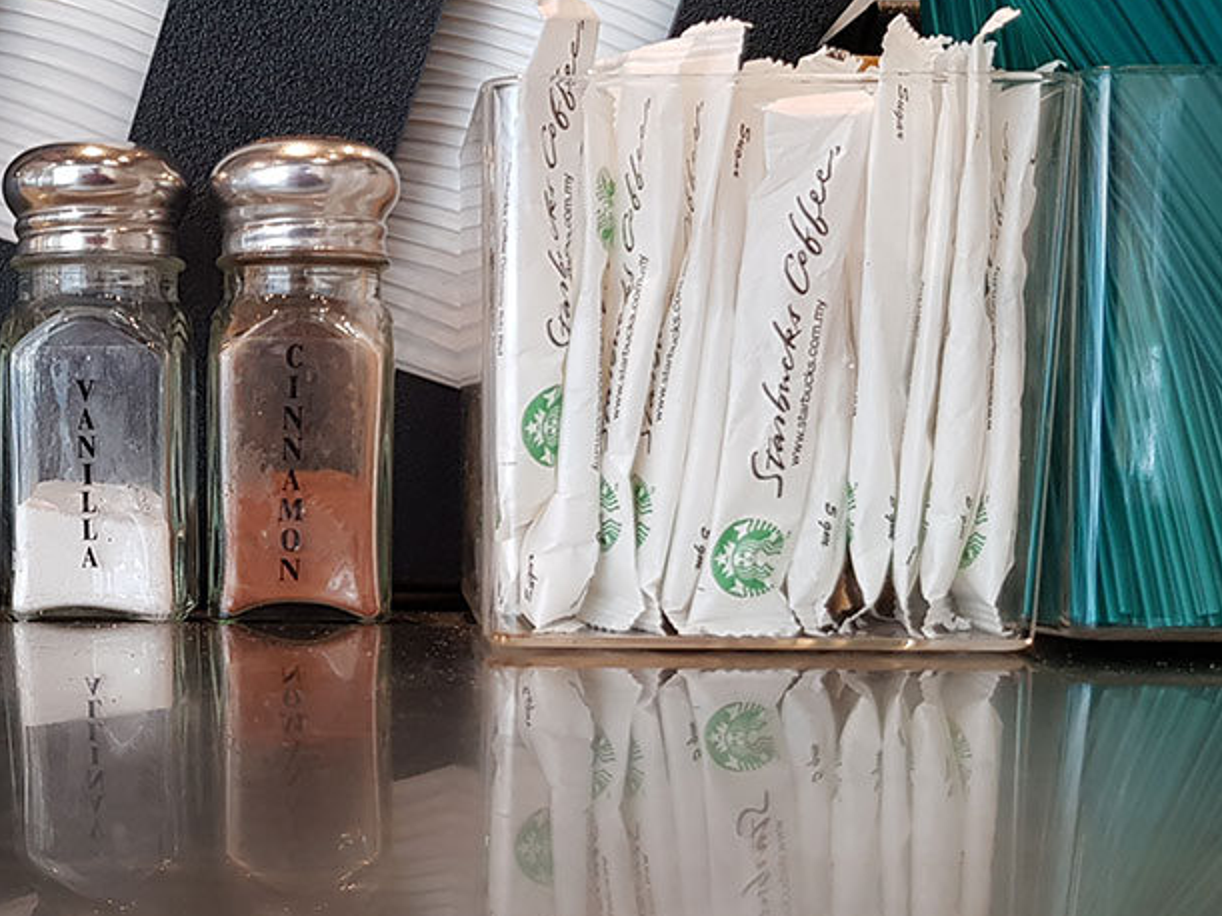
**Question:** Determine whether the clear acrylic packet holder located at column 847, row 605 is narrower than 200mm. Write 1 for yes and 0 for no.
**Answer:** 1

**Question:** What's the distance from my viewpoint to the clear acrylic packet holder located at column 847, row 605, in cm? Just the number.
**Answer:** 55.1

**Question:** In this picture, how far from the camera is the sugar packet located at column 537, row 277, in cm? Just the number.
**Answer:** 54.0

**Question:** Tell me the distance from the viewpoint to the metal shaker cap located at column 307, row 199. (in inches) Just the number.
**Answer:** 23.5

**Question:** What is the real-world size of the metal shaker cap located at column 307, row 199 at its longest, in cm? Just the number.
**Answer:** 4.4

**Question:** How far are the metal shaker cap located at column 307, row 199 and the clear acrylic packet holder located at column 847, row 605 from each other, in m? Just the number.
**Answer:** 0.162

